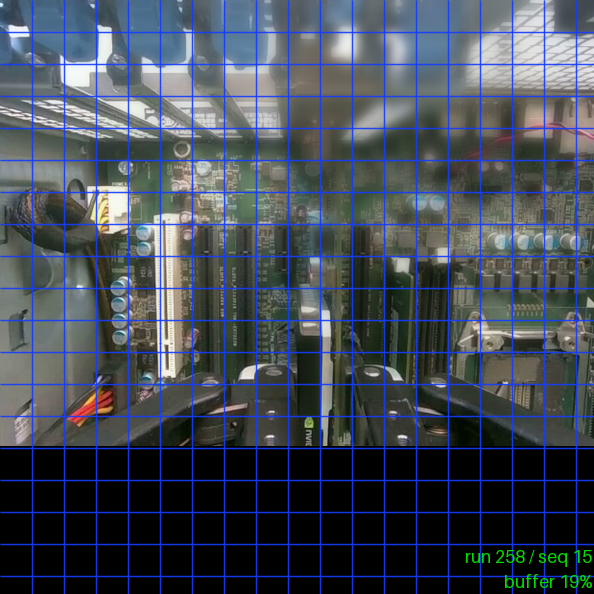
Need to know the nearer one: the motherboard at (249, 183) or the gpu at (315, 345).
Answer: The gpu.
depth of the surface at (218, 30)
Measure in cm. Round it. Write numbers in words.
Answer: Eight centimetres.
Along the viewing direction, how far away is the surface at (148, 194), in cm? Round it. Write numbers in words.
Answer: Twenty centimetres.
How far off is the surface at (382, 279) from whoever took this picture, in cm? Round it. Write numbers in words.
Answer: Twenty-one centimetres.
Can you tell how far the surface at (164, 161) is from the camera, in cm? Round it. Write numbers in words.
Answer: Twenty centimetres.
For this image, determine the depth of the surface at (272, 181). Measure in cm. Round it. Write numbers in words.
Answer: Twenty centimetres.
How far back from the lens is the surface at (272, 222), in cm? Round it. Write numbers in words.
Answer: Twenty-one centimetres.
